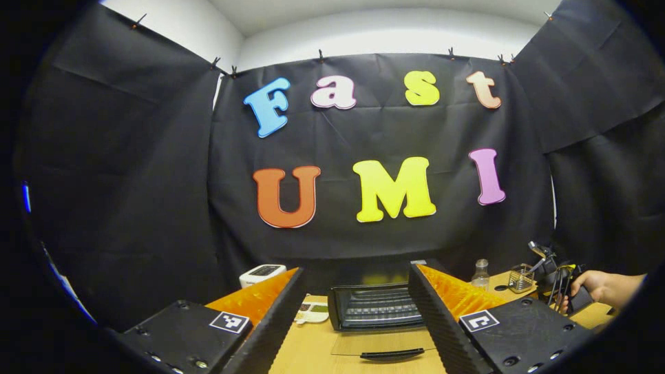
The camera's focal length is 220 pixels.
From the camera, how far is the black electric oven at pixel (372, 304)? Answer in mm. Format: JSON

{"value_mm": 604}

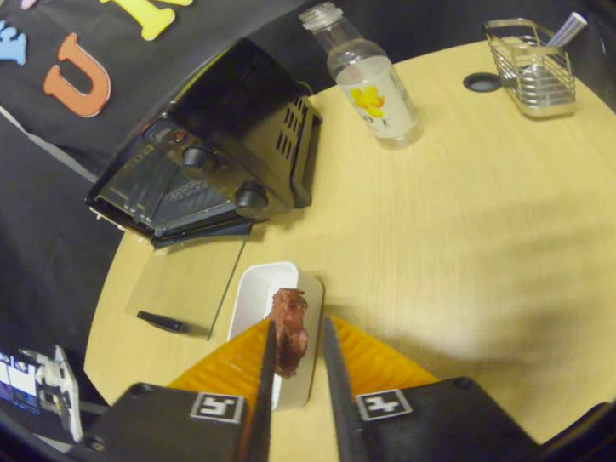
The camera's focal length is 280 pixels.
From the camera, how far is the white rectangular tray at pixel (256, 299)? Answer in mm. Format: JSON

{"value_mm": 265}

